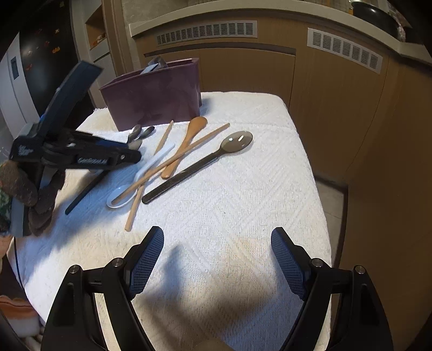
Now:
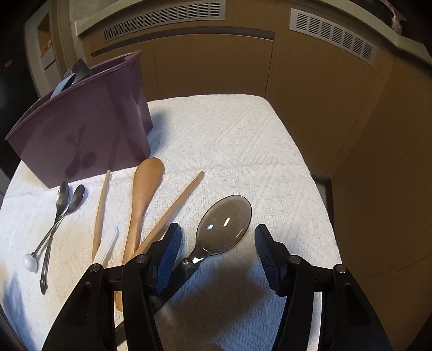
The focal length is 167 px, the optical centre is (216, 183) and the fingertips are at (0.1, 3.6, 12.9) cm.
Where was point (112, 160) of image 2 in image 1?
[174, 116]
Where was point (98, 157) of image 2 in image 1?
[164, 115]
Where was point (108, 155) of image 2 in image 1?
[171, 114]
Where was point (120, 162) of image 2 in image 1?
[180, 118]
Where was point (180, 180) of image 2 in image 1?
[216, 126]
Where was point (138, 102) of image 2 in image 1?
[197, 88]
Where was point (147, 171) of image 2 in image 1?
[197, 121]
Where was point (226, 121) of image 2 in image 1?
[248, 105]
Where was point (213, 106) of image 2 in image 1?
[241, 97]
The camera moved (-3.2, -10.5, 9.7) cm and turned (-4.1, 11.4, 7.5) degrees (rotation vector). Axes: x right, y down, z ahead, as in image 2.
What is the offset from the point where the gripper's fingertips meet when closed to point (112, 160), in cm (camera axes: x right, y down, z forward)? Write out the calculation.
Match in image 1: (174, 116)
Lens distortion: too large to triangulate
Depth by eye ≈ 14.7 cm
Right of the camera ≈ -10.8 cm
Down from the camera ≈ -2.3 cm
From the fingertips = (right, down, depth) - fingertips = (-10.8, -2.3, 14.7) - (0.1, 3.6, 12.9) = (-10.9, -5.9, 1.8) cm
Is that point where the fingertips would close? no
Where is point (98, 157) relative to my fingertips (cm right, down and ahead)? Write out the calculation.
Match in image 1: (164, 115)
Lens distortion: too large to triangulate
Depth by eye ≈ 13.8 cm
Right of the camera ≈ -12.1 cm
Down from the camera ≈ -2.6 cm
From the fingertips = (right, down, depth) - fingertips = (-12.1, -2.6, 13.8) - (0.1, 3.6, 12.9) = (-12.2, -6.2, 0.9) cm
Is that point where the fingertips would close? no
